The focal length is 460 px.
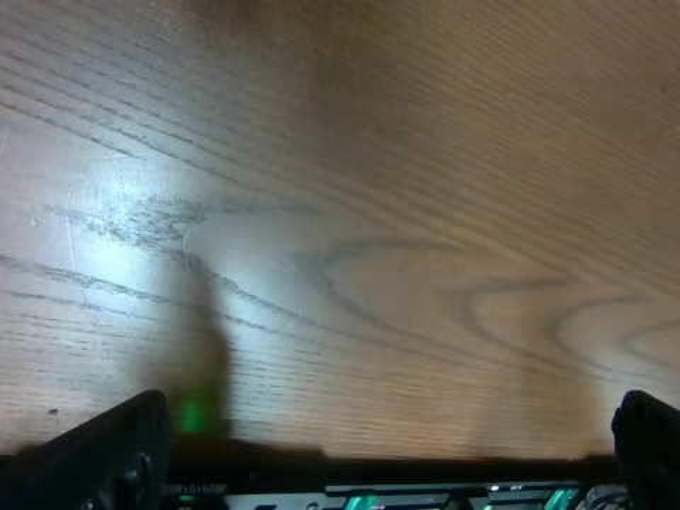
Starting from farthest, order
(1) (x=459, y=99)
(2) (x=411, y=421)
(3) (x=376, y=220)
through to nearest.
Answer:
(2) (x=411, y=421), (3) (x=376, y=220), (1) (x=459, y=99)

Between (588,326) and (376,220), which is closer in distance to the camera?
(376,220)

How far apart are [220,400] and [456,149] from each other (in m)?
0.220

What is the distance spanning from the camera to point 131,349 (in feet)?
0.903

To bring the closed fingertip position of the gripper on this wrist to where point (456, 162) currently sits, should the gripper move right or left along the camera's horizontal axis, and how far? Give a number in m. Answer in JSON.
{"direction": "right", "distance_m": 0.061}

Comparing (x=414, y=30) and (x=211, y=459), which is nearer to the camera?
(x=414, y=30)

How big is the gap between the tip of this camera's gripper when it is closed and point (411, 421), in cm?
29.9

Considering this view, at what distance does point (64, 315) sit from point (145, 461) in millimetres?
194

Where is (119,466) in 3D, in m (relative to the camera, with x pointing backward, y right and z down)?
(-0.087, -0.040, 0.038)

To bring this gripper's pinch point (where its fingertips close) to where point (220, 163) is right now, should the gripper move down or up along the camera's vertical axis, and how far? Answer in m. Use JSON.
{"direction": "up", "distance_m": 0.080}

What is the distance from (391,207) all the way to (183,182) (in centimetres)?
11.4

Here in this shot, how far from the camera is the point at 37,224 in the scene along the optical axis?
9.10 inches

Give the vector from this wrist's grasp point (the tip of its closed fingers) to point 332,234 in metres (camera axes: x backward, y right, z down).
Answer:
(-0.177, -0.013, -0.046)

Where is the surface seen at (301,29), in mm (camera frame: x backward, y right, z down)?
(-217, -18, -105)

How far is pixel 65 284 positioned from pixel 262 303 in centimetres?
10.0

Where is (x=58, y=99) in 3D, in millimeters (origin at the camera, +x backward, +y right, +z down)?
(-209, -120, -66)

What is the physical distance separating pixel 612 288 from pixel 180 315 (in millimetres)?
328

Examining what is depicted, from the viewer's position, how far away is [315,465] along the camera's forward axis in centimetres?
36.6

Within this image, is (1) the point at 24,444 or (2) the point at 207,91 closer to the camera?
(2) the point at 207,91

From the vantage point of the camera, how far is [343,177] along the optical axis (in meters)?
0.257

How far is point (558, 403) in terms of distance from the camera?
416 millimetres

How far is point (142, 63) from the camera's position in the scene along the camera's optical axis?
0.688 ft

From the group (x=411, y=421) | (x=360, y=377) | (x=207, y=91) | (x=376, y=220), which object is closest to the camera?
(x=207, y=91)

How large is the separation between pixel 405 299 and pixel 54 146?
210 millimetres

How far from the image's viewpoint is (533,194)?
0.966 feet

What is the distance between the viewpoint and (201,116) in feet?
0.739

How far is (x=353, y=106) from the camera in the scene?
24.0 cm
